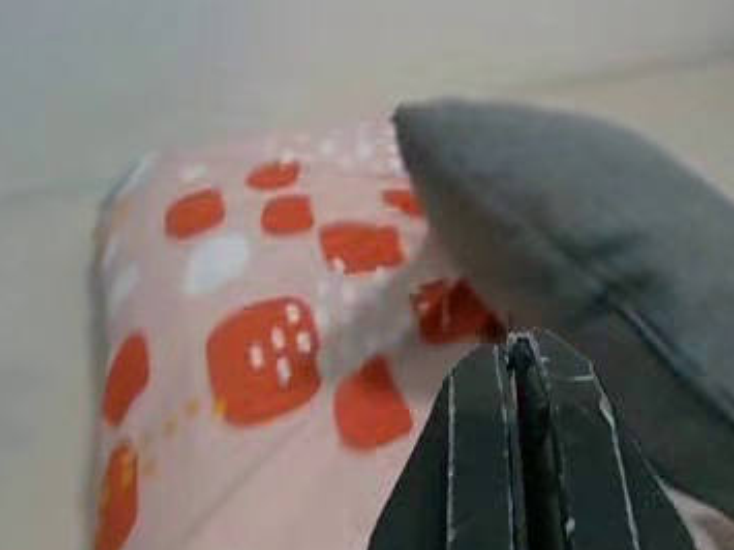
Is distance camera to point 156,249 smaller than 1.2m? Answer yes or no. Yes.
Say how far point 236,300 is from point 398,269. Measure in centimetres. Approx. 9.8cm.
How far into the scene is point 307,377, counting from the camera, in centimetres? Approx. 44.4cm.
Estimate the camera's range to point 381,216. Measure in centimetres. Approx. 57.3cm.
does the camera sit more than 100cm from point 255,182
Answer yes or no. No.
